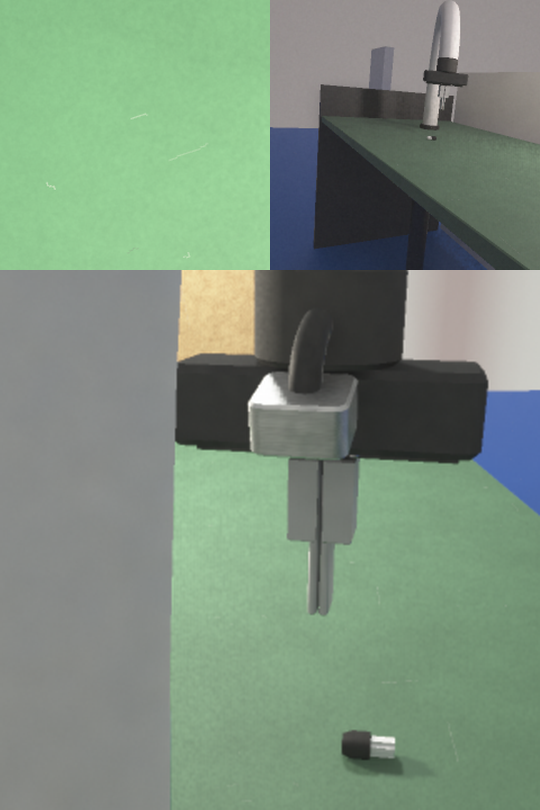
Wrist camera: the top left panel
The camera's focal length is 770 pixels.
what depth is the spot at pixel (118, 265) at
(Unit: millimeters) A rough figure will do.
226 mm
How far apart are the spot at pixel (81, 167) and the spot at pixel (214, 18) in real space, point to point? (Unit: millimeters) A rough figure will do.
56 mm
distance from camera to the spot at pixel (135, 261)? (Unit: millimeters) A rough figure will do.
227 mm
